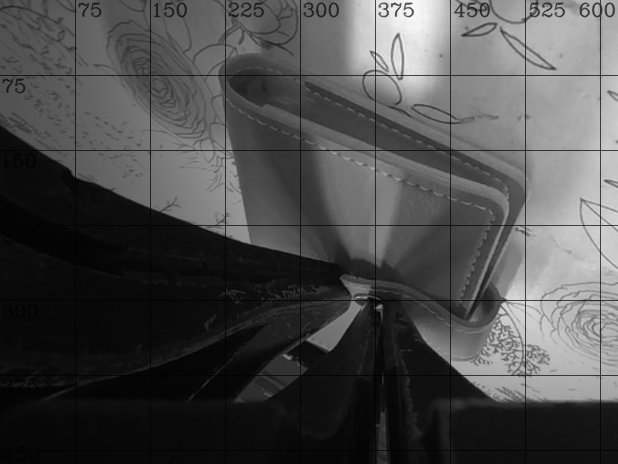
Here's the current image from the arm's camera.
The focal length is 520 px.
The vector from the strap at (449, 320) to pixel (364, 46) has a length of 0.071 m.
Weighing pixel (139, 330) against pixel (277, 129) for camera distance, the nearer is pixel (139, 330).
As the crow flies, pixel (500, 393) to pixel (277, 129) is 0.125 m.
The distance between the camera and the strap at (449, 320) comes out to 0.134 m.
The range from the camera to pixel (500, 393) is 0.179 m.
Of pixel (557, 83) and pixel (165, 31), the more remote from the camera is pixel (165, 31).
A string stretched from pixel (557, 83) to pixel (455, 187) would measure 0.027 m.
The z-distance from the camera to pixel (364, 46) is 0.111 m.
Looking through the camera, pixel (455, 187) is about 0.104 m away.
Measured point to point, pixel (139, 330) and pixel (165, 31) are 0.091 m apart.
